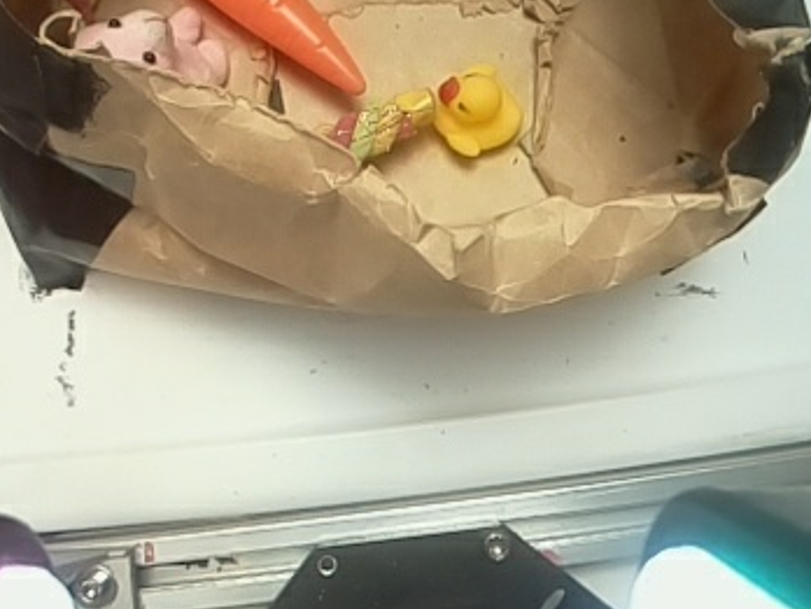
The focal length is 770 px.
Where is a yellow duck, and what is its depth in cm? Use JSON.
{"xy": [476, 117], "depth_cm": 28.1}
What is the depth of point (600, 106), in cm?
29.9
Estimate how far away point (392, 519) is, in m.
0.283
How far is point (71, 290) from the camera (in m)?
0.294
